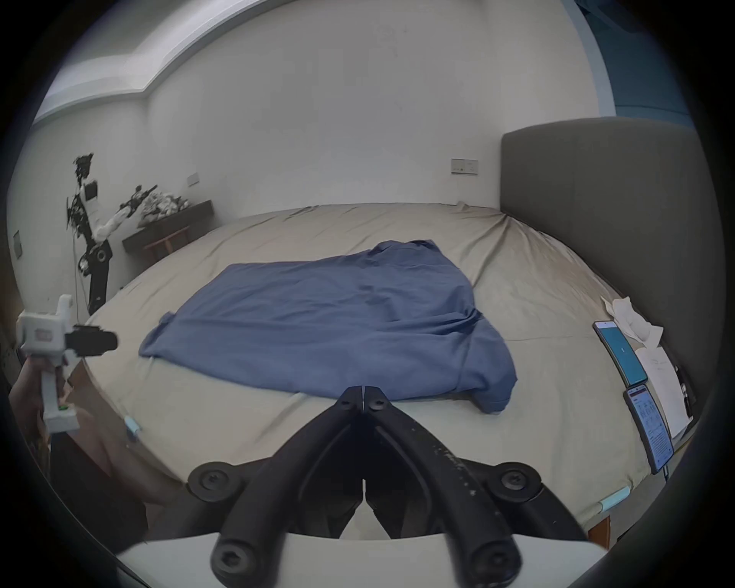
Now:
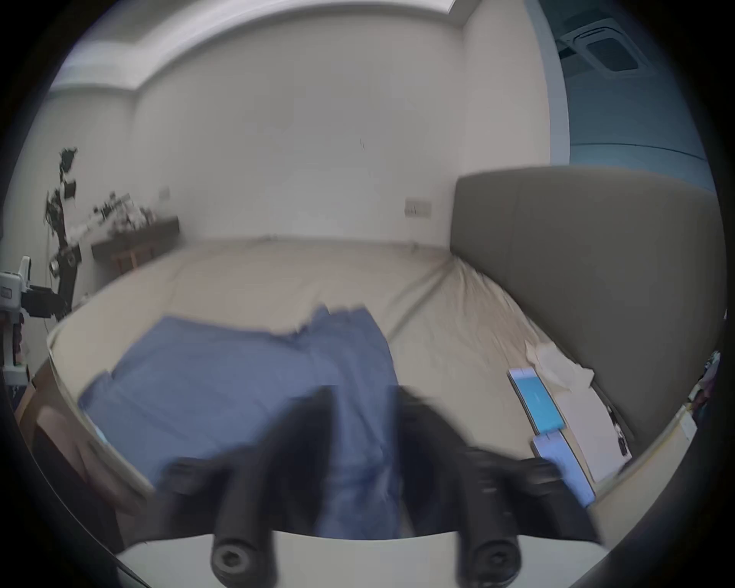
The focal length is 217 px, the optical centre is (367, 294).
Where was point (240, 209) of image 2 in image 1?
[276, 181]
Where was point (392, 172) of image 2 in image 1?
[435, 130]
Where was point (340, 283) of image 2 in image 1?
[400, 239]
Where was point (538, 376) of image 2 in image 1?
[620, 331]
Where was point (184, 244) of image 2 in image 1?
[220, 225]
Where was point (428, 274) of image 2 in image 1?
[488, 230]
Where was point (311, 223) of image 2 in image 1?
[353, 188]
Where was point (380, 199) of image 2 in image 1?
[424, 158]
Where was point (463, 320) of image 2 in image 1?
[538, 272]
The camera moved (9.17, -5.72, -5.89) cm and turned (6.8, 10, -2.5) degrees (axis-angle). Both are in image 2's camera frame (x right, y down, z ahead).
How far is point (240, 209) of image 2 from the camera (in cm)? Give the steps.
Same point in image 1: (276, 181)
Lens distortion: too large to triangulate
Depth by eye ≈ 136.3 cm
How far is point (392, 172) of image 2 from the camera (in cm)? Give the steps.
Same point in image 1: (435, 130)
Lens distortion: too large to triangulate
Depth by eye ≈ 126.6 cm
